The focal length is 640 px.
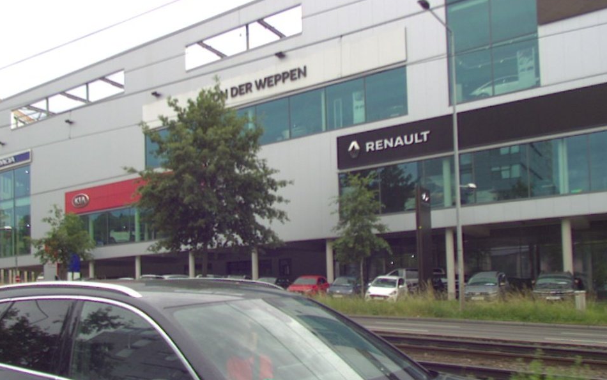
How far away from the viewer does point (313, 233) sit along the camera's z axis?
136 ft

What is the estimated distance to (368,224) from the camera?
28.3m

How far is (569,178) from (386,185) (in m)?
16.4

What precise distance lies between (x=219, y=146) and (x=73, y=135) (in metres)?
28.7

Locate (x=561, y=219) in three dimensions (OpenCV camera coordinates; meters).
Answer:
(13.52, 1.60, 35.37)

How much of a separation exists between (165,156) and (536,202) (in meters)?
19.5

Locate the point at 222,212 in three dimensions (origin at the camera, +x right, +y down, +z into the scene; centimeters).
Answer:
(-408, 111, 3179)

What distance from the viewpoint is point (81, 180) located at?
5487 centimetres

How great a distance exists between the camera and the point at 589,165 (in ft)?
109

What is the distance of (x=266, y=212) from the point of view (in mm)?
35110

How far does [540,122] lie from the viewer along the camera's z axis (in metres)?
34.5

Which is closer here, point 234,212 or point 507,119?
point 234,212

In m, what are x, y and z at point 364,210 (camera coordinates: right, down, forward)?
(2.61, 0.90, 28.46)

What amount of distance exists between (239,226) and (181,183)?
148 inches

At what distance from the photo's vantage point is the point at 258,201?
33.1m

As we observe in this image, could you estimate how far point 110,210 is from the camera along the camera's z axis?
52340mm

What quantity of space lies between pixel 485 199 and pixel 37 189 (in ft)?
137

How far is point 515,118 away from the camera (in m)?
35.4

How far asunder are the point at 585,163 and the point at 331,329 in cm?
3271

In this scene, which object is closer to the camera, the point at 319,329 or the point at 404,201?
the point at 319,329

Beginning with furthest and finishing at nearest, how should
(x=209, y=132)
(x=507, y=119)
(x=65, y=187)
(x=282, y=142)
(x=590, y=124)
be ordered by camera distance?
(x=65, y=187), (x=282, y=142), (x=507, y=119), (x=590, y=124), (x=209, y=132)

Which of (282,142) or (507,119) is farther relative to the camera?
(282,142)

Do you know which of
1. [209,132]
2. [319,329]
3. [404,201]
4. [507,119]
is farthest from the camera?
[404,201]
